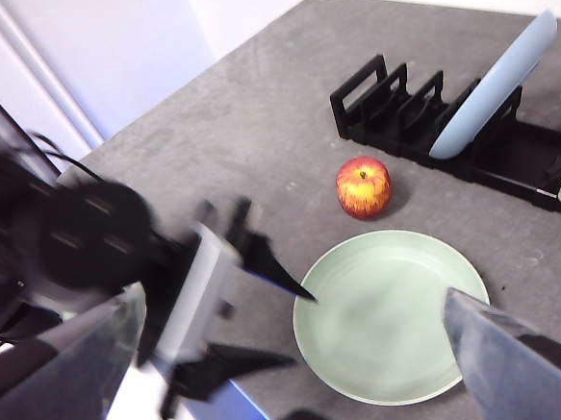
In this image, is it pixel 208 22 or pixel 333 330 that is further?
pixel 208 22

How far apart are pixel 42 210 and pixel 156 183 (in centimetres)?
52.4

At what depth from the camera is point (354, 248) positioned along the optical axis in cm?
51.9

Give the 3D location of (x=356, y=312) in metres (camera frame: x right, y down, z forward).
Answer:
(0.084, 0.114, 0.476)

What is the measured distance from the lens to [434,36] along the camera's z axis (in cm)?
80.6

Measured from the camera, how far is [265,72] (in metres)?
0.897

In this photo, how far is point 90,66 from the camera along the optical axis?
1415 mm

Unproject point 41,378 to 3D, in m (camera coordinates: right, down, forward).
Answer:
(-0.046, 0.033, 0.086)

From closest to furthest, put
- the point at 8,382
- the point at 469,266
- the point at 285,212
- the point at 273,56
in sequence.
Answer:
1. the point at 8,382
2. the point at 469,266
3. the point at 285,212
4. the point at 273,56

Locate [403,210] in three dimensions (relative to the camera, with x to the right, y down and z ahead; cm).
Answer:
(15.8, 0.1, 55.1)

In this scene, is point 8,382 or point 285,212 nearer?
point 8,382

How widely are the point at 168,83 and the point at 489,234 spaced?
1372mm

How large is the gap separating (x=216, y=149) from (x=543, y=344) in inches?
27.56

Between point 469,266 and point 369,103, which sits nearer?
point 469,266

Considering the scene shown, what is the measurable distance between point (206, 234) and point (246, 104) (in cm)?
61.6

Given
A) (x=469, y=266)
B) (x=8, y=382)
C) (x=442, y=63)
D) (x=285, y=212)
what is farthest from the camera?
(x=442, y=63)

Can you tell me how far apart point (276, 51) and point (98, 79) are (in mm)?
769

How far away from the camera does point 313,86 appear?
807 millimetres

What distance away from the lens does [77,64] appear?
1.388 m

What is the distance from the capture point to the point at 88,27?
4.457 feet

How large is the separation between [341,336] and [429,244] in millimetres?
143

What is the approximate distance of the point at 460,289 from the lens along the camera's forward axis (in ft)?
1.493

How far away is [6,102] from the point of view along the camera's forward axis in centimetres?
132.4
